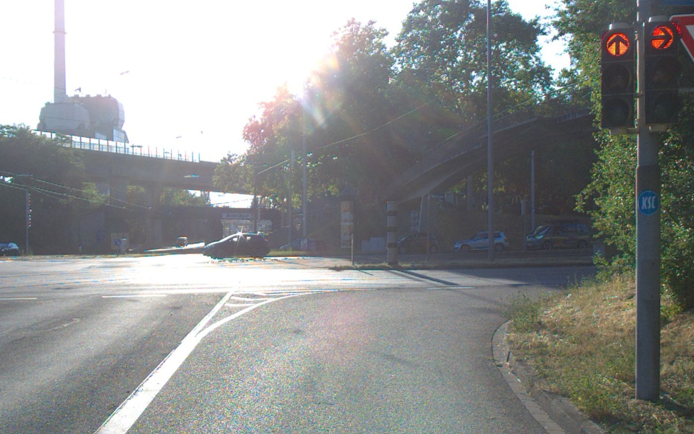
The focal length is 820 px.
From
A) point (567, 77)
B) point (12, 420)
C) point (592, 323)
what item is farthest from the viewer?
point (567, 77)

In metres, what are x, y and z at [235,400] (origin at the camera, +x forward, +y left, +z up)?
(7.41, 1.02, -1.59)

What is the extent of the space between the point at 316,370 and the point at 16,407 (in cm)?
327

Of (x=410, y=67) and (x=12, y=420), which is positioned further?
(x=410, y=67)

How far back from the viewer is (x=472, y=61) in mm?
76046

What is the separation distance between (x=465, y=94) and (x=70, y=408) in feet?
240

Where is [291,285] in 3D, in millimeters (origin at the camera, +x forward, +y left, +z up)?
(22539, 1538, -1809)

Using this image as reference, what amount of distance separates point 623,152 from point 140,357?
7.43 meters

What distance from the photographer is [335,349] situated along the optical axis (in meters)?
10.6

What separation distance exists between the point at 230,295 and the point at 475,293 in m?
5.94

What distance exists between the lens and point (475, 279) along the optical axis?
25.9 m

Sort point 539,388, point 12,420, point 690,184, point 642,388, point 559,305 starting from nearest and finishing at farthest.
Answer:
point 12,420 < point 642,388 < point 539,388 < point 690,184 < point 559,305

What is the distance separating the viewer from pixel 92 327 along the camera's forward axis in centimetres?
1289

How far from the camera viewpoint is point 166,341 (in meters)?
11.2

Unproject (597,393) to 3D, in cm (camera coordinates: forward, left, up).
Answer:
(655, -198, -133)

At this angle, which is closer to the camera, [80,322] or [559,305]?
[80,322]

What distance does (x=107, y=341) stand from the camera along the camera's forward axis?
11.3 m

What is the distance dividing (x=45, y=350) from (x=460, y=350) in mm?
5385

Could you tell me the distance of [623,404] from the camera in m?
6.53

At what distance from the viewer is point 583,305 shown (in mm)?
14573

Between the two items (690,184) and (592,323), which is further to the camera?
(592,323)

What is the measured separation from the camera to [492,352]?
35.3ft

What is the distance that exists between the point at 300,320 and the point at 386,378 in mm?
5632
